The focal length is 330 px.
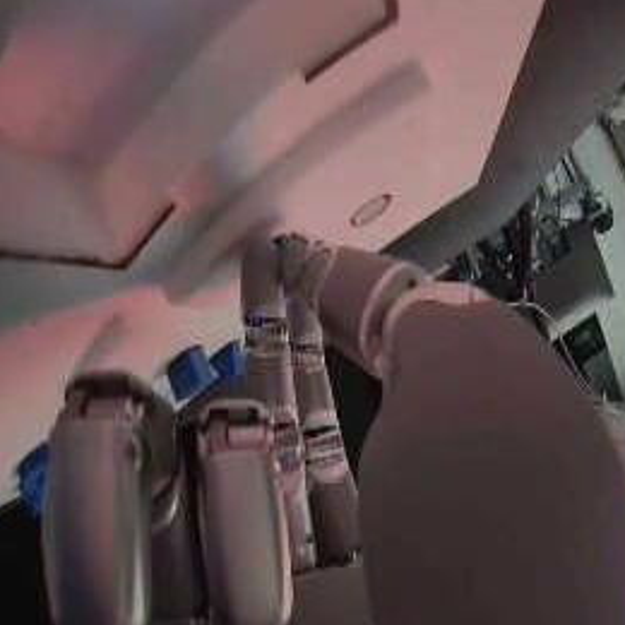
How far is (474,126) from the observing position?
0.458 ft

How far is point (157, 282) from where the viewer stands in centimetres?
11.1

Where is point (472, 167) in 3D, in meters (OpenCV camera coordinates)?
(0.101, -0.080, 0.190)

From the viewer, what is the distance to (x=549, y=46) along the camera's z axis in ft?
0.326

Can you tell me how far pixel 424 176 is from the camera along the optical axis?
0.164 metres

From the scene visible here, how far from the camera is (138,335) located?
0.132 meters

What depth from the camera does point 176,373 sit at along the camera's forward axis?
0.564 feet

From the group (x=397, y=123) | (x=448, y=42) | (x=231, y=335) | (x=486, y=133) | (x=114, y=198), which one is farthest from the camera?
(x=231, y=335)

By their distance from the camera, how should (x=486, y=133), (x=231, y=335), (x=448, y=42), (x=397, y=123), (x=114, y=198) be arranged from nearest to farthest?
(x=114, y=198) → (x=448, y=42) → (x=397, y=123) → (x=486, y=133) → (x=231, y=335)

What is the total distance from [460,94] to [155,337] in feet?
0.505

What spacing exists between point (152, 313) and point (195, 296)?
2.0 cm

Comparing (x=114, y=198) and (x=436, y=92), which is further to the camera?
(x=436, y=92)

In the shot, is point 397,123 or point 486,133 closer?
point 397,123

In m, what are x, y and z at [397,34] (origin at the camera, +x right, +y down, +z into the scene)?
(0.019, -0.060, 0.074)

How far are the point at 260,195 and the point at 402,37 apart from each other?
0.056 m

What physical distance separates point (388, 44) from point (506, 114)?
0.359ft

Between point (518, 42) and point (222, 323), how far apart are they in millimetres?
174

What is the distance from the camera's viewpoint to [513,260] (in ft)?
2.023

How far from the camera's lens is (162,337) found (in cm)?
14.7

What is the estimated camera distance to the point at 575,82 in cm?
13.8

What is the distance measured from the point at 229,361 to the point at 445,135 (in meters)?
0.164

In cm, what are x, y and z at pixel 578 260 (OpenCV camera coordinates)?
(116.9, -23.4, 113.4)

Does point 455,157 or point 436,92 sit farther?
point 455,157
